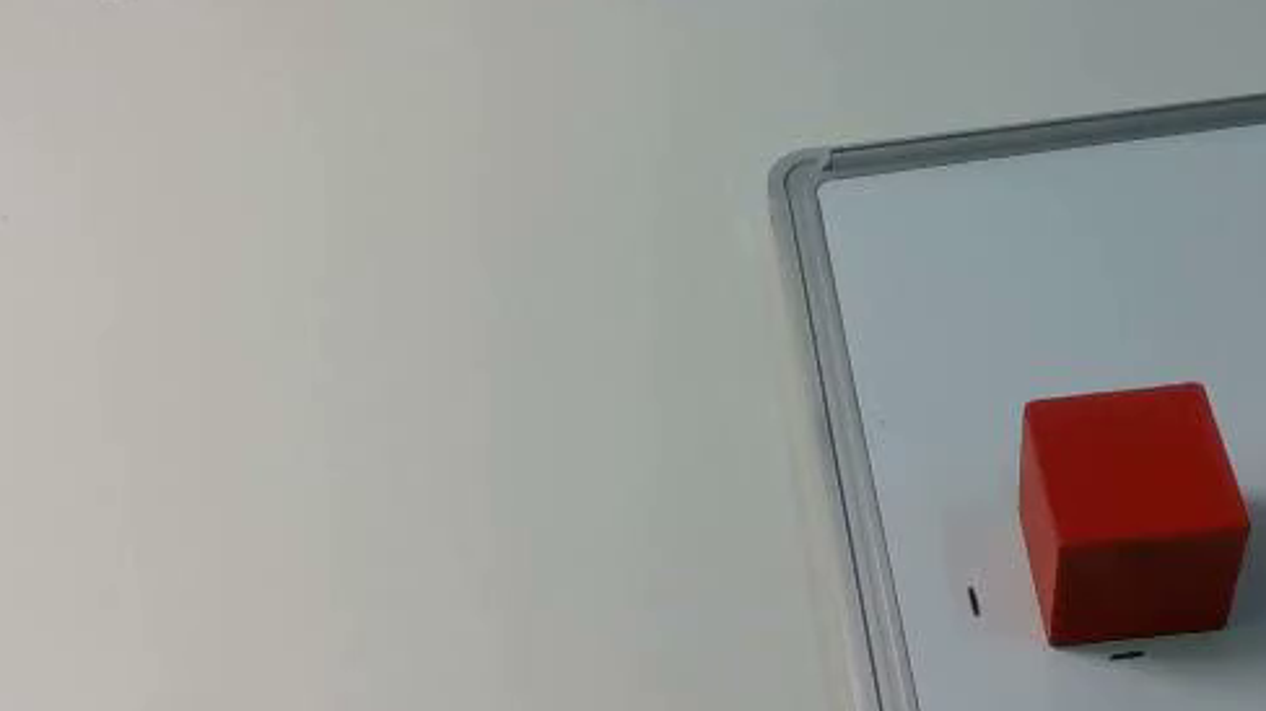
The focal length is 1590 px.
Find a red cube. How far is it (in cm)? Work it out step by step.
Location: (1129, 499)
Edge pixels: (1120, 393), (1147, 633)
Apparent span = √((1147 - 1120)² + (633 - 393)²) = 242 px
Real span ≈ 6.6 cm
Distance = focal length × real span / apparent span = 1590 × 6.6 / 242 = 43.4 cm
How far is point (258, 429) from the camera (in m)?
0.522
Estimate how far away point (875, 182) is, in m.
0.581
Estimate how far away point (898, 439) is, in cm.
49.9
